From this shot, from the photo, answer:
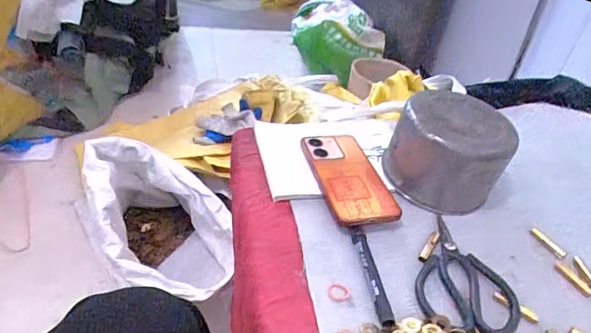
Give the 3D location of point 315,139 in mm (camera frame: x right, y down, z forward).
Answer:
(25, -34, 558)

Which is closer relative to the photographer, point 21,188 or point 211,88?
point 21,188

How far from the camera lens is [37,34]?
1.038 m

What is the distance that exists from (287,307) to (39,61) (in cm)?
102.8

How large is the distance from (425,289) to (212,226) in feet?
1.329

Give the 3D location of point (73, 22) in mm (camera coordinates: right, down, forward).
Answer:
(-496, -322, 967)

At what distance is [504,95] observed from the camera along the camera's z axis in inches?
34.78

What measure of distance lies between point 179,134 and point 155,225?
0.223 metres

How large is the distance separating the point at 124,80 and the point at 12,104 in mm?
307

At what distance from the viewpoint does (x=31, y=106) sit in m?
1.159

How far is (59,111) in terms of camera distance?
116.3 cm

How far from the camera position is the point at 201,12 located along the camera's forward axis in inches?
65.17

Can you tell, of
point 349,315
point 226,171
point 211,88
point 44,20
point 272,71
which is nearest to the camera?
point 349,315

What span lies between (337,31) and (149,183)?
2.769 feet

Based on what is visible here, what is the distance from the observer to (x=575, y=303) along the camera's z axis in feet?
1.421

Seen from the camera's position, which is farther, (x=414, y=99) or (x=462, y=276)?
(x=414, y=99)

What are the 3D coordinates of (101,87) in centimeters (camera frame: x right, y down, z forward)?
(-52.2, -21.2, 116.7)

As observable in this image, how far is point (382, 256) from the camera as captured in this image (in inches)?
17.35

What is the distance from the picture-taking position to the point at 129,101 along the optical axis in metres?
1.217

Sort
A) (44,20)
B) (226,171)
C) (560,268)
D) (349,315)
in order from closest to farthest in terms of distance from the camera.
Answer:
(349,315)
(560,268)
(226,171)
(44,20)

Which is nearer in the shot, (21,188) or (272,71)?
(21,188)

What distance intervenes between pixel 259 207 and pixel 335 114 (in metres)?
0.689

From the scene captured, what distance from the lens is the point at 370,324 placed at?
0.390 m
